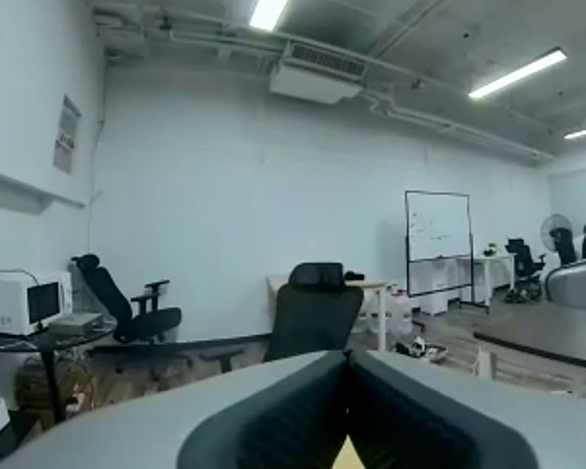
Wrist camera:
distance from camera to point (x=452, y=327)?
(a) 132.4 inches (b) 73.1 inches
(a) 132.4 inches

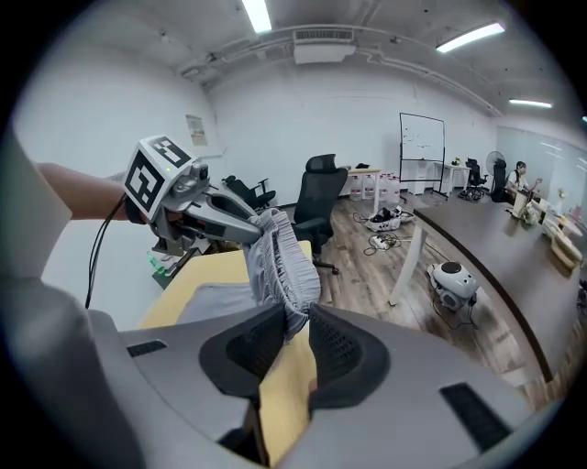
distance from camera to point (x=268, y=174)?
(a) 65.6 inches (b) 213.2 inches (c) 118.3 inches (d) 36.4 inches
(c) 118.3 inches

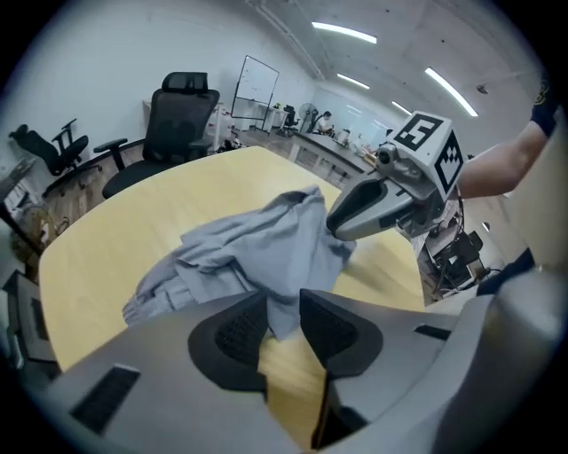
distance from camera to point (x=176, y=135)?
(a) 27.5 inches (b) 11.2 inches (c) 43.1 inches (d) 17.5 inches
(a) 27.5 inches

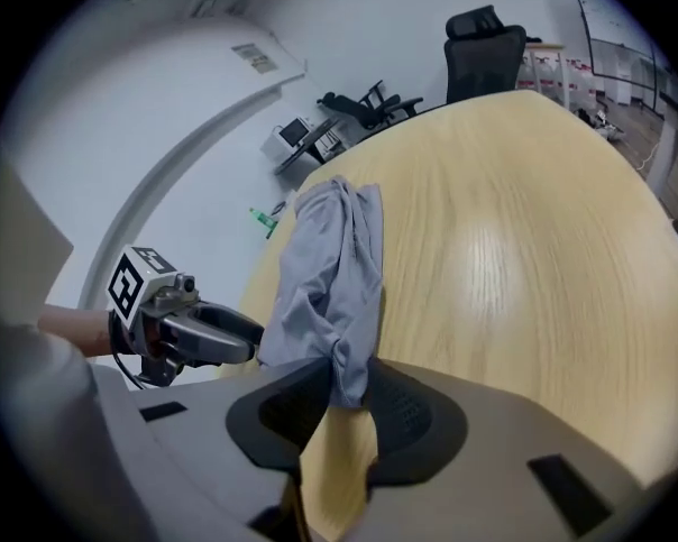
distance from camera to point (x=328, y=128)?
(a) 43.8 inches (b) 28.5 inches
(a) 43.8 inches

